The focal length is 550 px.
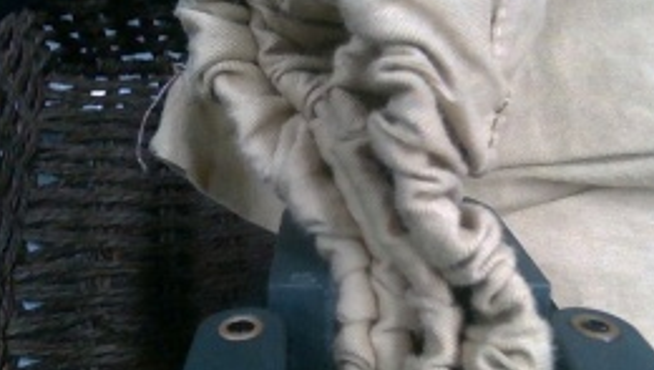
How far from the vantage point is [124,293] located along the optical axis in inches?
8.36

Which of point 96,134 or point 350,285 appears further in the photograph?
point 96,134

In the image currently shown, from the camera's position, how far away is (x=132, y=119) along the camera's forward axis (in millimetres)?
259

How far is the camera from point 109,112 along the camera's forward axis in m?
0.260

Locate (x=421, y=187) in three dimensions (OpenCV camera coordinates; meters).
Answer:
(0.012, 0.000, 0.071)

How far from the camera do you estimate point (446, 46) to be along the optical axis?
2.95 inches

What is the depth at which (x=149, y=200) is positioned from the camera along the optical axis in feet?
0.775

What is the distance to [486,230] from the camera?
7.4 centimetres

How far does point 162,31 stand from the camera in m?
0.261

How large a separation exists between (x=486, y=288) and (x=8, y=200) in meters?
0.194

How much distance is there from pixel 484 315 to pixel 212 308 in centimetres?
15.7

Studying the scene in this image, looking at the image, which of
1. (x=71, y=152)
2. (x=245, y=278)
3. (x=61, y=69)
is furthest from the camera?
(x=61, y=69)

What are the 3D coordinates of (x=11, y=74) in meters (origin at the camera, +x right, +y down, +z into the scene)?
(-0.125, -0.044, 0.220)

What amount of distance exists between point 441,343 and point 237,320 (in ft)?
0.091

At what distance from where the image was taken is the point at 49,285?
211mm

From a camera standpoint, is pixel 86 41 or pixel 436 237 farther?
pixel 86 41

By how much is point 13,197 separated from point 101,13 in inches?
3.59

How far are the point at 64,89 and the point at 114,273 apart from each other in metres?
0.102

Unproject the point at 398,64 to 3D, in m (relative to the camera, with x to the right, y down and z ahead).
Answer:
(0.009, -0.016, 0.071)

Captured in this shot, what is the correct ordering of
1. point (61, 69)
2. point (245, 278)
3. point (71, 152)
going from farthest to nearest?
1. point (61, 69)
2. point (71, 152)
3. point (245, 278)

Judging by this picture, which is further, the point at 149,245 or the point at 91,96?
the point at 91,96

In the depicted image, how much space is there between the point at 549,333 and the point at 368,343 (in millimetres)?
25

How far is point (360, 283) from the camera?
0.262 ft
